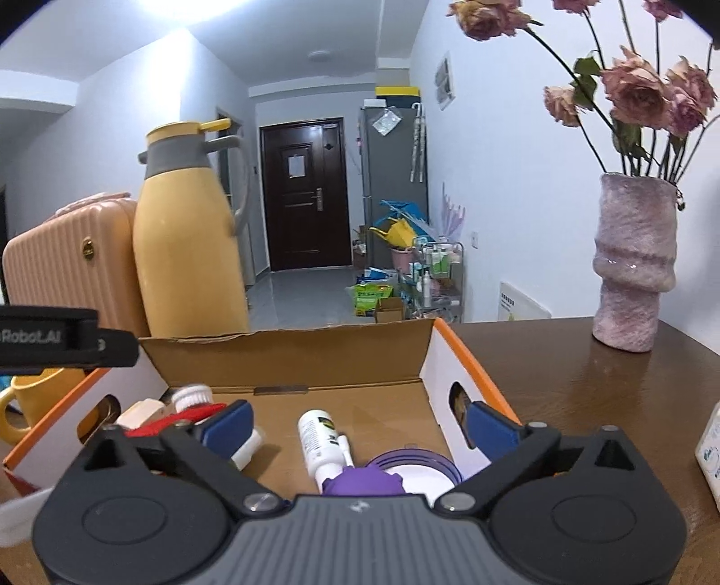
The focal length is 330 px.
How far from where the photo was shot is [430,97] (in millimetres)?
2147

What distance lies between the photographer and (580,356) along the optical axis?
371 millimetres

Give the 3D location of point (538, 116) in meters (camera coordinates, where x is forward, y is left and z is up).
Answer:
(0.842, -0.592, 0.697)

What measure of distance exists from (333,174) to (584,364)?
4.452 meters

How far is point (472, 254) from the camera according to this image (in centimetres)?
173.6

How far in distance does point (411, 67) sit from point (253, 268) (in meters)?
3.057

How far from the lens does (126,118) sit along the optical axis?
6.362ft

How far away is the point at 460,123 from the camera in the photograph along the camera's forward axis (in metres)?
1.630

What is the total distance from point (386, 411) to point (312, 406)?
72mm

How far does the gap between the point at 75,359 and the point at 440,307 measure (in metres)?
2.009

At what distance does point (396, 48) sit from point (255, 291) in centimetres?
317.8

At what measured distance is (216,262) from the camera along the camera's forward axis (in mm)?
364

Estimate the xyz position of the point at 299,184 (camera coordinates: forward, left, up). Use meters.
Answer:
(4.276, 0.849, 1.928)

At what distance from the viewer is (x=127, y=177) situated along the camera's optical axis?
213.7 cm

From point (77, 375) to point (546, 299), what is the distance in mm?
1195

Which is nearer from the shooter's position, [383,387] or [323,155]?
[383,387]

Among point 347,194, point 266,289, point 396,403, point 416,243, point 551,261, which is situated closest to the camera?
point 396,403

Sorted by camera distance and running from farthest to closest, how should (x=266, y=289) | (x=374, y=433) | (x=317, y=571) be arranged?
(x=266, y=289), (x=374, y=433), (x=317, y=571)

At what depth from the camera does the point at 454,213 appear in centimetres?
198.4

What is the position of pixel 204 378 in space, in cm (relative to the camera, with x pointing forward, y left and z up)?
(33.4, 17.0, -5.8)

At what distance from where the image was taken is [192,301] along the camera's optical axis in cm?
35.7

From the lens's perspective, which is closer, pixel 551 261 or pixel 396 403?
pixel 396 403

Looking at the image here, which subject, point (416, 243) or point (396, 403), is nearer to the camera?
point (396, 403)
